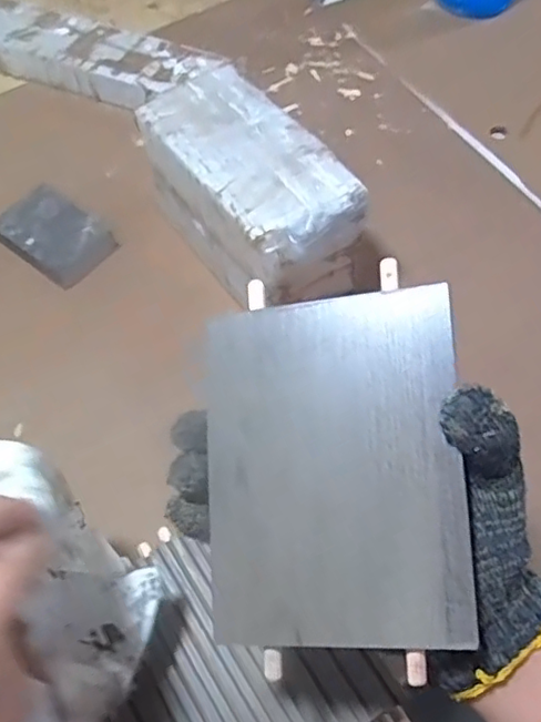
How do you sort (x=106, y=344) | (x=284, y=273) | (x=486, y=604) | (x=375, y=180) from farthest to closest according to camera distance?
(x=375, y=180)
(x=106, y=344)
(x=284, y=273)
(x=486, y=604)

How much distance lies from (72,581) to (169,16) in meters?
0.770

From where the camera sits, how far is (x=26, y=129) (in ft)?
2.485

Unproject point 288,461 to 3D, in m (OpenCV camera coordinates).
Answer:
(0.008, 0.047, 0.295)

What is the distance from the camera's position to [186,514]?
0.312 meters

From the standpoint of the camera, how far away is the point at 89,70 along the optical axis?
0.760 meters

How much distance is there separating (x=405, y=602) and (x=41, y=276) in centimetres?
50.4

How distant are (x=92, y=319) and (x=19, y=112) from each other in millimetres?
299

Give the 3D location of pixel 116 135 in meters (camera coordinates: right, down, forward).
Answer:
(-0.162, -0.235, 0.736)

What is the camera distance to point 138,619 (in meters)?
0.336

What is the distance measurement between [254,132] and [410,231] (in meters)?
0.213

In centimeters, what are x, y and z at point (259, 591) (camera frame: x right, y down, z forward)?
(-0.4, 10.4, 28.6)

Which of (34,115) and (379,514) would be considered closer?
(379,514)

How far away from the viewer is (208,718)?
0.347 meters

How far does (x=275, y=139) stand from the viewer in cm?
56.2

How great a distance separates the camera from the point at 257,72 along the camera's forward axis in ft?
2.659

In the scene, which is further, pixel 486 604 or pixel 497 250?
pixel 497 250

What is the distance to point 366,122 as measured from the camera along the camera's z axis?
0.769 meters

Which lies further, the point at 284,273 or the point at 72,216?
the point at 72,216

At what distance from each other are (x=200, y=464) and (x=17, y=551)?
0.304ft

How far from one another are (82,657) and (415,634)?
16.6 cm

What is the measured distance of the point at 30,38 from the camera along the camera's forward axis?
78.2 centimetres

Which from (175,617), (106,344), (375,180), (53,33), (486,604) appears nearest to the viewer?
(486,604)
